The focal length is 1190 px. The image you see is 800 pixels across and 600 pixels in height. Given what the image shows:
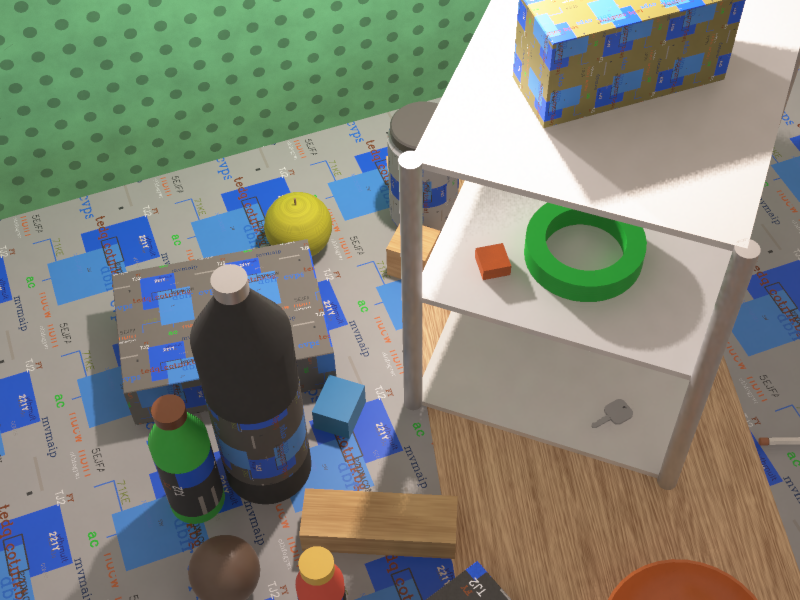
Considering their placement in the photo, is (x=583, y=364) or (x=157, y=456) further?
(x=583, y=364)

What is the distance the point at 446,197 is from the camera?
134.5 centimetres

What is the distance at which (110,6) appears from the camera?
1.344 m

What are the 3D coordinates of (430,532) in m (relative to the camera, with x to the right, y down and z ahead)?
(0.029, 0.221, 1.126)

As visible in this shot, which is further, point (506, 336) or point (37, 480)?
point (506, 336)

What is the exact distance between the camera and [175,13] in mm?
1384

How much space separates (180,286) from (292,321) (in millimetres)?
132

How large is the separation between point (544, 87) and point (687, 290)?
270mm

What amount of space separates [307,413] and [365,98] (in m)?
0.529

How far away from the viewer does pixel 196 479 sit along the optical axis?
3.637 ft

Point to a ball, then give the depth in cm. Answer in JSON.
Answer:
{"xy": [224, 569], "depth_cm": 107.6}

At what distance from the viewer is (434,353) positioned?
1.282 meters

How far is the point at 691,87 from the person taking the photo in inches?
39.44

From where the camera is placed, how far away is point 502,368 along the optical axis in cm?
126.9

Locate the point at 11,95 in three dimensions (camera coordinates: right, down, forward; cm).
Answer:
(-45.5, -23.9, 138.8)

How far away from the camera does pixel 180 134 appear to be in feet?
5.017

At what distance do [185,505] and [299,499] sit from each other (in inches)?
4.55

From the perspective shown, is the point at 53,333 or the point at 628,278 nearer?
the point at 628,278

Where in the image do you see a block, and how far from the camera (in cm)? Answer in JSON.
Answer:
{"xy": [379, 523], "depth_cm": 113.3}
